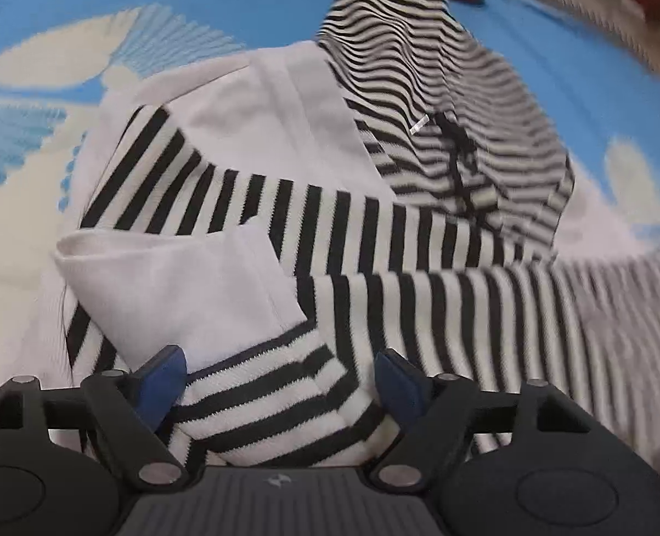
(1) I need to know: is the spot at pixel [70, 364] nearer the camera than the spot at pixel [270, 208] is? Format: JSON
Solution: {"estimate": true}
(2) How far is the spot at pixel [80, 147] from where the picture was taken, in m? Format: JSON
Solution: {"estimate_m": 0.204}
(3) Depth to the spot at pixel [559, 146], please. Use m. Format: JSON
Solution: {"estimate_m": 0.294}
(4) depth from camera for the spot at pixel [520, 410]
Use m. Format: JSON
Solution: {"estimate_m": 0.081}
(5) How far back from the lens is the spot at pixel [396, 254], in m? Format: JSON
Solution: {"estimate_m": 0.205}
